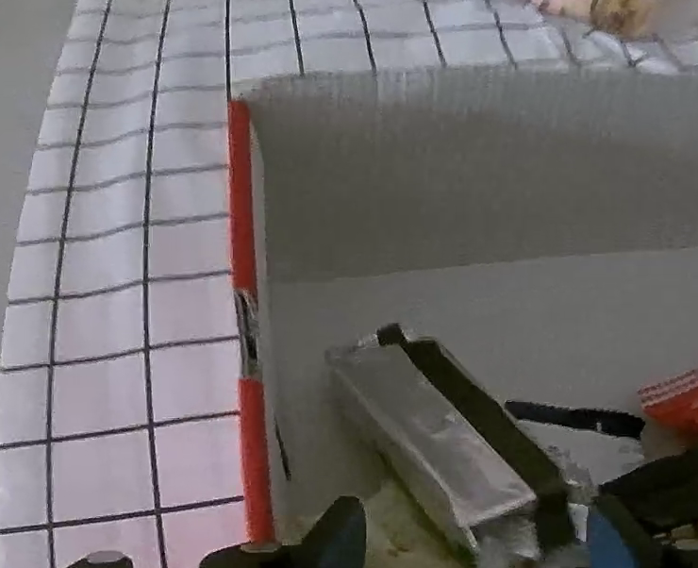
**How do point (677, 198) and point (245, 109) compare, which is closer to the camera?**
point (245, 109)

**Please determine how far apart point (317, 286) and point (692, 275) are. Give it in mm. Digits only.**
191

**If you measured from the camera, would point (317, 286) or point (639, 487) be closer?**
point (639, 487)

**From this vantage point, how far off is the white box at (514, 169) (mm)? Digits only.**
294

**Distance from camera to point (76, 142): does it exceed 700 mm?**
no

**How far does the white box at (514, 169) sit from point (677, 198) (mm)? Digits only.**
90

